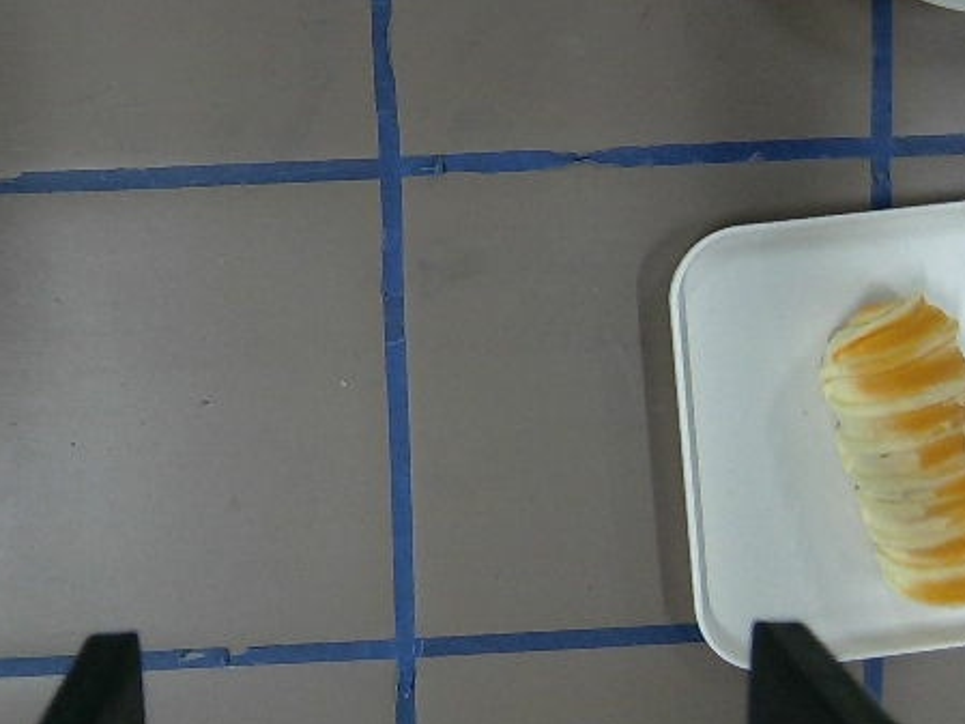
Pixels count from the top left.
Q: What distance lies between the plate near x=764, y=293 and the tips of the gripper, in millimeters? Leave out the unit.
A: 376
